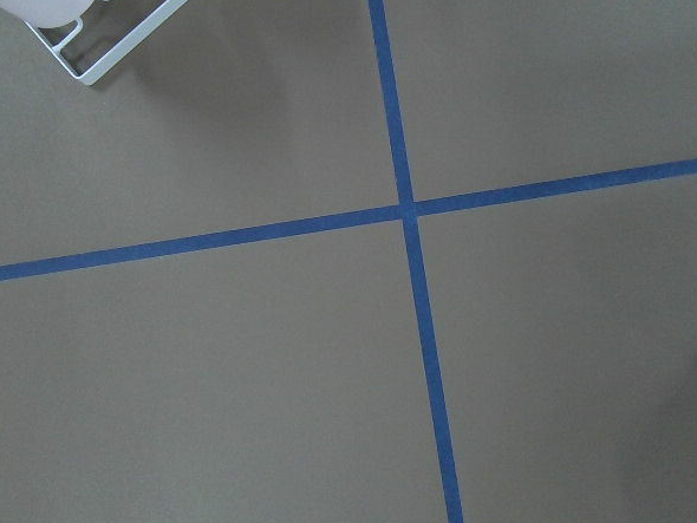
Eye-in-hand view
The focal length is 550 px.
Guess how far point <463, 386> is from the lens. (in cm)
36.8 centimetres
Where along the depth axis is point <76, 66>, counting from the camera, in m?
0.380 metres
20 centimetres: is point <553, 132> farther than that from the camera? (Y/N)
Y
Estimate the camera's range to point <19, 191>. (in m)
0.384 metres
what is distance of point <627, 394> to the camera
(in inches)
14.3 inches
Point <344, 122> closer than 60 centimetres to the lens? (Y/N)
Y
